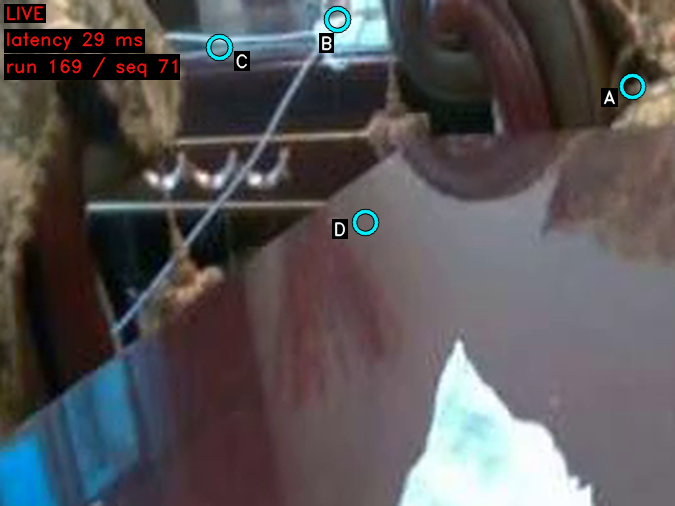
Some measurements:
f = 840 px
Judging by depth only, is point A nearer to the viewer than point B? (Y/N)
Y.
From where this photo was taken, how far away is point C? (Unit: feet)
5.6ft.
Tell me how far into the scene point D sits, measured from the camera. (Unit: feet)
2.0ft.
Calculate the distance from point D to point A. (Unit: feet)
2.3ft.
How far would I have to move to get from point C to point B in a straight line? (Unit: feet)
1.0ft.
